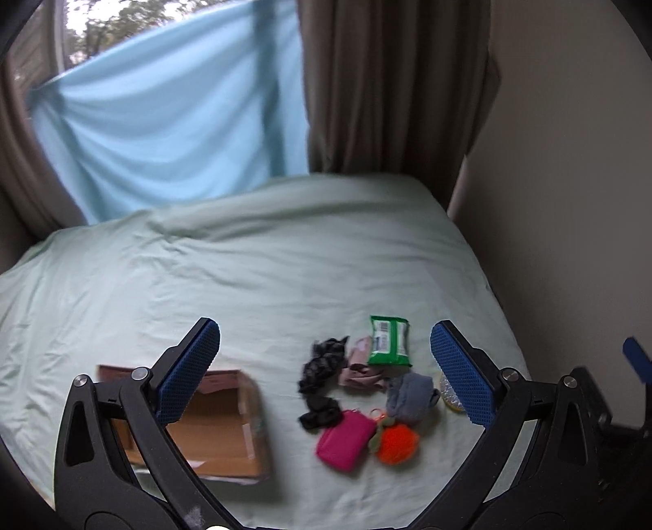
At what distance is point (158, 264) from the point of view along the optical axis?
53.5cm

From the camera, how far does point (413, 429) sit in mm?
313

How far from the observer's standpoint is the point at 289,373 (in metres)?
0.39

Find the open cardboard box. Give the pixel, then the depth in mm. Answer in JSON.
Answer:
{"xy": [220, 428], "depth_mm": 314}

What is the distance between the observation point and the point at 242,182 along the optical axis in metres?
0.90

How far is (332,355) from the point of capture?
0.38m

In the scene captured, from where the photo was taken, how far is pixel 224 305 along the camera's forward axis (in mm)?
473

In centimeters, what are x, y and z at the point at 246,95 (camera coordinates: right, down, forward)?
(-25.2, -50.4, 65.7)

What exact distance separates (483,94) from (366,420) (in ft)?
2.66

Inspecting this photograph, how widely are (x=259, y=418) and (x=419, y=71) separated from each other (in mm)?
876

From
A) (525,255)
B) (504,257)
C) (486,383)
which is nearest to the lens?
(486,383)

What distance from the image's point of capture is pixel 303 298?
1.596ft

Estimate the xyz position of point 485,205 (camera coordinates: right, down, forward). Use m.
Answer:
(0.482, -0.144, 0.640)

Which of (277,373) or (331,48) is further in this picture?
(331,48)

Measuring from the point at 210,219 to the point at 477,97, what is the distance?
2.627 feet

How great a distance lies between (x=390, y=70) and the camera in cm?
52.5

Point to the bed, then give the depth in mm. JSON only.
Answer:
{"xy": [285, 253], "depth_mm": 556}

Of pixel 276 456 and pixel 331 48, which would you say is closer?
pixel 276 456

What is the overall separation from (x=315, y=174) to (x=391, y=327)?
19.06 inches
